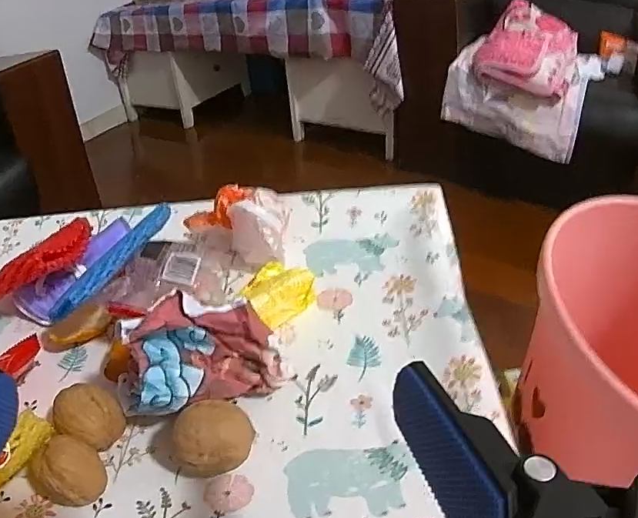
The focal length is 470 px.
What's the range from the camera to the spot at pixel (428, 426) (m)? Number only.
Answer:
0.098
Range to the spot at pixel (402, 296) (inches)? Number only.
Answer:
12.0
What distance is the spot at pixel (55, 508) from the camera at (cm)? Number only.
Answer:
18.3
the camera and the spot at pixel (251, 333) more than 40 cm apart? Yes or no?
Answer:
no
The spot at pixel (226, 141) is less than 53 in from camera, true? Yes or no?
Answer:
no
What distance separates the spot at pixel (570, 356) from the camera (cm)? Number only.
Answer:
21.8
